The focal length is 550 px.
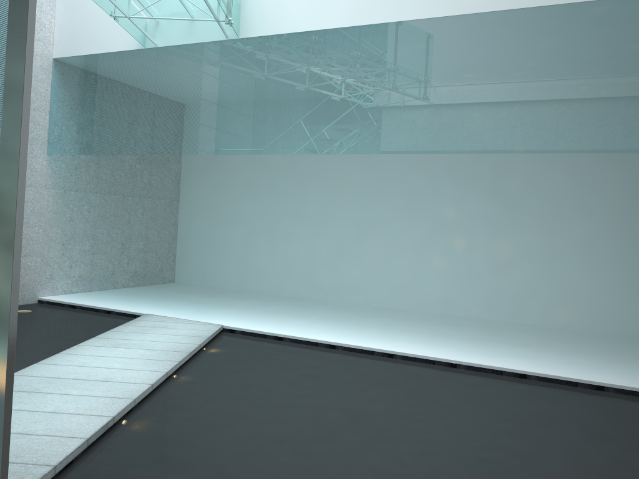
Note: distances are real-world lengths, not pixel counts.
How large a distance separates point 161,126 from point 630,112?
13.3ft

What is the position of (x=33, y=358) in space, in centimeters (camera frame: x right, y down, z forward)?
(-197, 95, 381)

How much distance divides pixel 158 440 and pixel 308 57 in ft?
11.1

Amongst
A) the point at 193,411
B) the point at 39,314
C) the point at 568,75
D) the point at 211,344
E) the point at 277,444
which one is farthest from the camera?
the point at 39,314

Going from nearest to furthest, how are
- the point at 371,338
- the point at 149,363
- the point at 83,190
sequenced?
the point at 149,363 < the point at 371,338 < the point at 83,190

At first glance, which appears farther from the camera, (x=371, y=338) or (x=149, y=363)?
(x=371, y=338)

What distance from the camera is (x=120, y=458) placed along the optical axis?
2.33 meters

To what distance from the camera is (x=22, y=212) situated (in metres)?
1.77

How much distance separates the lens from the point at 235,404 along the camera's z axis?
121 inches

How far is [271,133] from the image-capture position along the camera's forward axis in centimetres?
493

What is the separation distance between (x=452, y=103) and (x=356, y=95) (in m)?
0.81

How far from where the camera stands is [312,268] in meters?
7.25

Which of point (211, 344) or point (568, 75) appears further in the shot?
point (211, 344)

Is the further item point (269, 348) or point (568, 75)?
point (269, 348)

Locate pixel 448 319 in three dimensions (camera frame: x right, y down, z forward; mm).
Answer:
(1437, 1102, 6136)

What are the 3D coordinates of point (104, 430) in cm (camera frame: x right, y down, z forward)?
(-98, 96, 253)

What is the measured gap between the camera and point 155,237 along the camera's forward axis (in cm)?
775

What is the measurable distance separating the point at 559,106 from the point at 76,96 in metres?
4.80

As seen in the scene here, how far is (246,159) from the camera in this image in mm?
7730

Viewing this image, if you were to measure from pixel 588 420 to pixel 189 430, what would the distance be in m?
2.22

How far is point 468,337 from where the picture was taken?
5133 millimetres

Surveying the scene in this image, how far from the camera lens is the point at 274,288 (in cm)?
747

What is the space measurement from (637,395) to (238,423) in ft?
8.81
